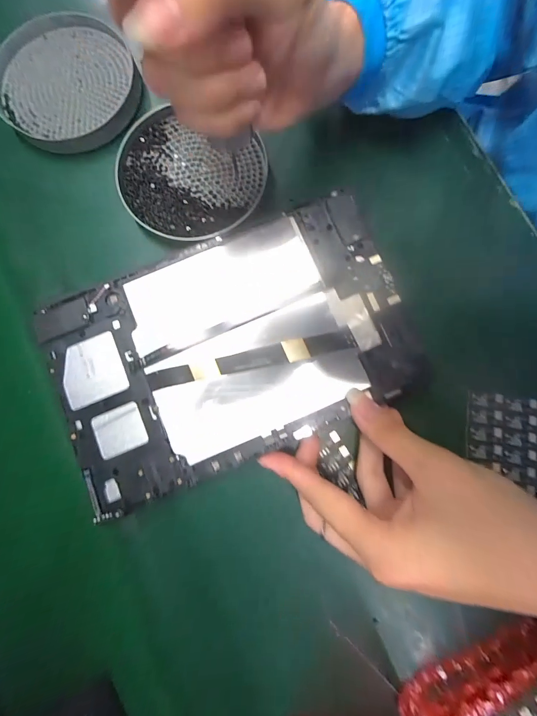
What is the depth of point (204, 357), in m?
0.225
